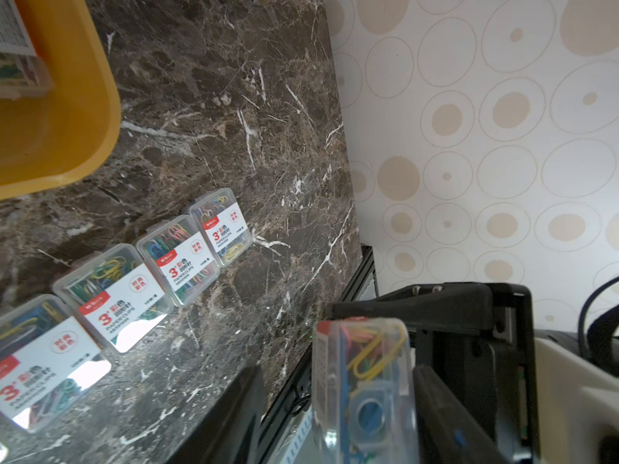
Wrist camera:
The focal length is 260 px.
the shallow yellow plastic storage box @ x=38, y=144 offset from gripper (L/R): Left by 195 millimetres
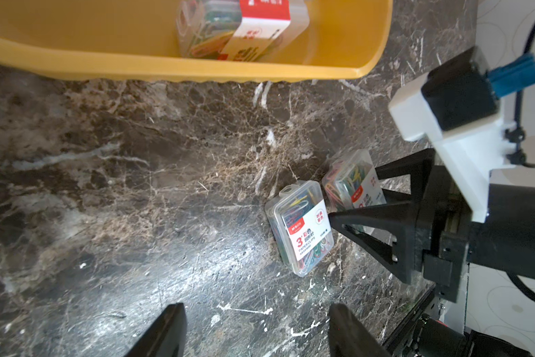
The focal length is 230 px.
the yellow tub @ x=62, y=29 offset from gripper (L/R): Left by 96 millimetres
